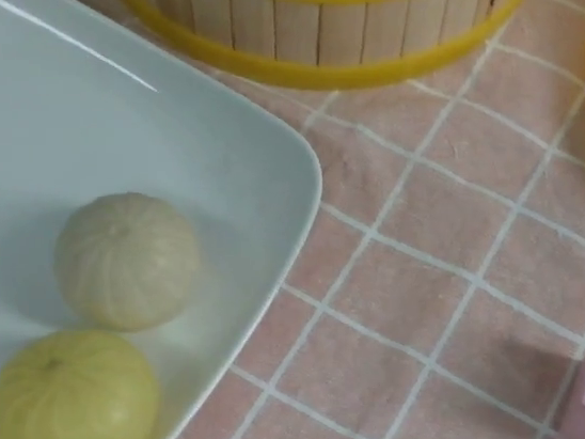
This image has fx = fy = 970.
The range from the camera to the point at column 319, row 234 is 39.2 centimeters.
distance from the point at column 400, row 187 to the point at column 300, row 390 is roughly 9.9 centimeters
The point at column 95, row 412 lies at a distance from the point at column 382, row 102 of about 19.1 centimeters.
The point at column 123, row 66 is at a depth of 41.7 centimeters.
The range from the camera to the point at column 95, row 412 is 31.0 centimeters.
